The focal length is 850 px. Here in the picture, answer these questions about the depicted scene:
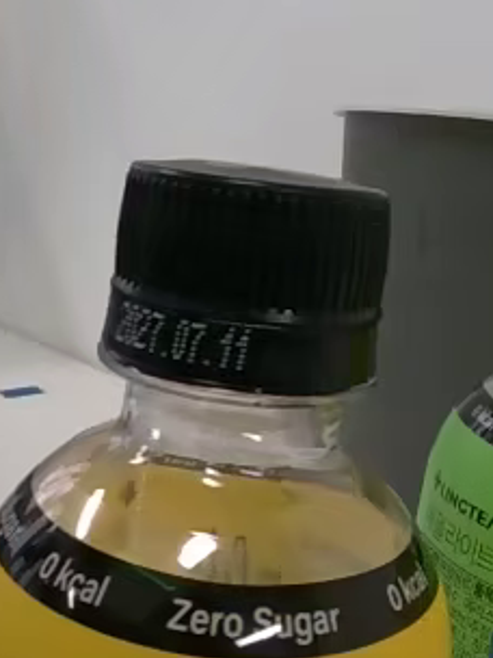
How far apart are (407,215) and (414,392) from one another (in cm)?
6.6

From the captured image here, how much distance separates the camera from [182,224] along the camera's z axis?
10.0 cm

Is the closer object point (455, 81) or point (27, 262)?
point (455, 81)

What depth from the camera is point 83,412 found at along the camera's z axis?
627mm

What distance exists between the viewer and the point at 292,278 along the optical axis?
9.8 cm

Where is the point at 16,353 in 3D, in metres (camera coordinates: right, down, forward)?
(-0.204, 0.023, 0.752)

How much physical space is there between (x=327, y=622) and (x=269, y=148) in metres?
0.493

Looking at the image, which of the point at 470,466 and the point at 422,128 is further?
the point at 422,128

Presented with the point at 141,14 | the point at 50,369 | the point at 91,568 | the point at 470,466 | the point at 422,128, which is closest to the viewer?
the point at 91,568

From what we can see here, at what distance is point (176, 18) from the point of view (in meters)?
0.603

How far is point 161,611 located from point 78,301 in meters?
0.631

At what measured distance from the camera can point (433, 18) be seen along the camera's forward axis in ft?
1.585

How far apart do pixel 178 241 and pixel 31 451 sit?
471 mm

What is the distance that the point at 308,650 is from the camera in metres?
0.094

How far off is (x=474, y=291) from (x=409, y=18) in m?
0.253

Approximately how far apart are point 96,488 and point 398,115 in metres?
0.241

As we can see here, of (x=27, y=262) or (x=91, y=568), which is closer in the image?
(x=91, y=568)

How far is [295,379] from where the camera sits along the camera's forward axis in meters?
0.101

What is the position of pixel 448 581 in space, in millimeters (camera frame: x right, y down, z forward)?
(40, 50, 164)

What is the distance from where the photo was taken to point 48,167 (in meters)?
0.712

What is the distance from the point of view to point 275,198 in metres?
0.097

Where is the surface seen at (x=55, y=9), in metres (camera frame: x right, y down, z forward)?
(-0.148, -0.246, 0.681)

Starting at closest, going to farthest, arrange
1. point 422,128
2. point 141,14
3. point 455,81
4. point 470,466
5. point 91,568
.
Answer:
point 91,568, point 470,466, point 422,128, point 455,81, point 141,14
